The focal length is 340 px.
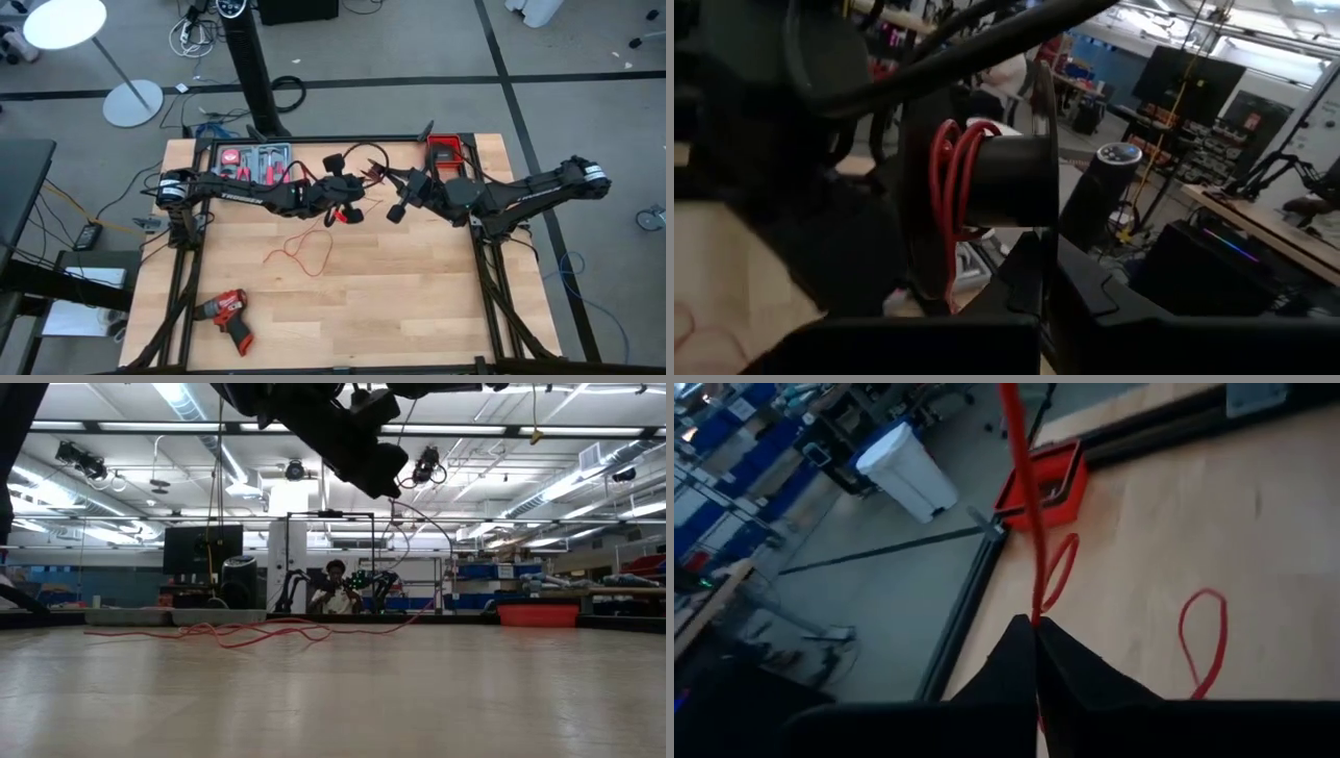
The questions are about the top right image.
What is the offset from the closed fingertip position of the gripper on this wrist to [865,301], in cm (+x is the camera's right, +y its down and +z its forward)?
(-8.5, 3.9, 6.4)

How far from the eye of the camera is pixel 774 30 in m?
0.14

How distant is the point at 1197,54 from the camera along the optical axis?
85.67 inches

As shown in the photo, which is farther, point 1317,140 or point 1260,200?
point 1317,140

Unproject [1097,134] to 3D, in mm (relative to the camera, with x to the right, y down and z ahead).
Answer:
(1442, -912, 5587)

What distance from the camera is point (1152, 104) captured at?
8.294ft

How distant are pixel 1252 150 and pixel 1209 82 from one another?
9.421 ft

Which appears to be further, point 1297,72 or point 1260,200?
point 1297,72

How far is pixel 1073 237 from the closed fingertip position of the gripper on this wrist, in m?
0.98

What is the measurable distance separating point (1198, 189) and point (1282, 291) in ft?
2.31

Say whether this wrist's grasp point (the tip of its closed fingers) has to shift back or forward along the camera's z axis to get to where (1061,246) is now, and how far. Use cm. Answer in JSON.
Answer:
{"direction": "back", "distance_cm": 1.8}

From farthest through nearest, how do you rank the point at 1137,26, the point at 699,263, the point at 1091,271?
the point at 1137,26 → the point at 699,263 → the point at 1091,271

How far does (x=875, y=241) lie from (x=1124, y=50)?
5652 millimetres

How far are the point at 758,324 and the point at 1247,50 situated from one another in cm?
560.9

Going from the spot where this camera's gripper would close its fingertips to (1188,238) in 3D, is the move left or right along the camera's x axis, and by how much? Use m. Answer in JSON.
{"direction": "right", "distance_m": 0.964}

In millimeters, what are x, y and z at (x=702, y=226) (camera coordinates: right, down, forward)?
(-429, 52, 467)

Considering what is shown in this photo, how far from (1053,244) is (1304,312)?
2.67 meters

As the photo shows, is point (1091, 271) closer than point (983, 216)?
Yes

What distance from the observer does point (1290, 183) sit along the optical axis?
2.67m

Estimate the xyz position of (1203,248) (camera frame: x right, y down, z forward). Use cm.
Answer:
(102.9, 31.6, 178.6)

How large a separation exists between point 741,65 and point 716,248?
1.469 ft

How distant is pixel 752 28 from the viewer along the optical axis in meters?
0.14

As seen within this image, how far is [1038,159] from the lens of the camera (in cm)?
10.9

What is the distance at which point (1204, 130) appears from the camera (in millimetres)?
2329

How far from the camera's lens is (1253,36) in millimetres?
4324

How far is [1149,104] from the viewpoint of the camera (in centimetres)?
255.1

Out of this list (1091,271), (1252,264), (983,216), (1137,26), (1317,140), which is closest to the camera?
(1091,271)
